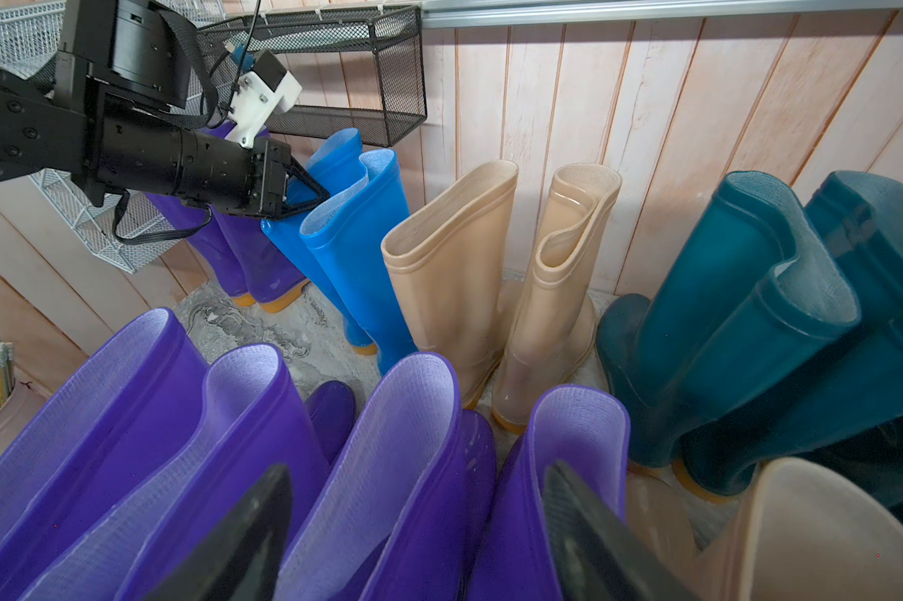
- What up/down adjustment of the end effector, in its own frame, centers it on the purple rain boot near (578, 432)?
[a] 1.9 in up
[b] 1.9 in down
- b
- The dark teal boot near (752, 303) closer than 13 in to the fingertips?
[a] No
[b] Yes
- b
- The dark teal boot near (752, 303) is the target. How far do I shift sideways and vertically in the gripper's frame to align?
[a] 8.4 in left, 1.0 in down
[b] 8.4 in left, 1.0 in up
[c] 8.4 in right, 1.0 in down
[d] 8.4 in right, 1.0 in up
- c
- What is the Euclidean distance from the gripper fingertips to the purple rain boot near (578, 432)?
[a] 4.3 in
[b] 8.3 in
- a
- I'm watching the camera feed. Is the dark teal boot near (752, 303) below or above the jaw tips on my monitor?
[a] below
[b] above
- b
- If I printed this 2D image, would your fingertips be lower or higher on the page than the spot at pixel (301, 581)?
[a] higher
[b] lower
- a
